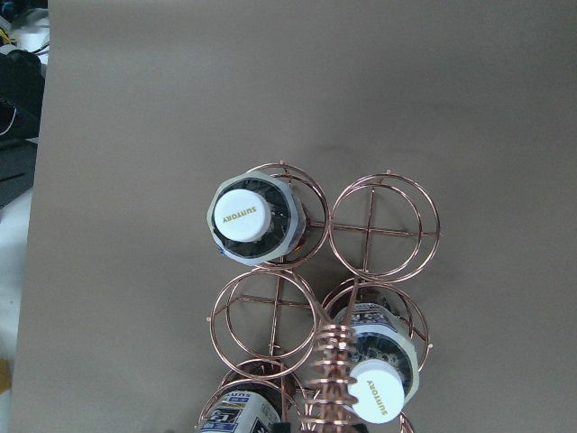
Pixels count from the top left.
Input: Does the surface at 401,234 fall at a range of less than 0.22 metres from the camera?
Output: nope
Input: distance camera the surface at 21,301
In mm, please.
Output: 473
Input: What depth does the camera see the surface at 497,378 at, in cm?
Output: 42.9
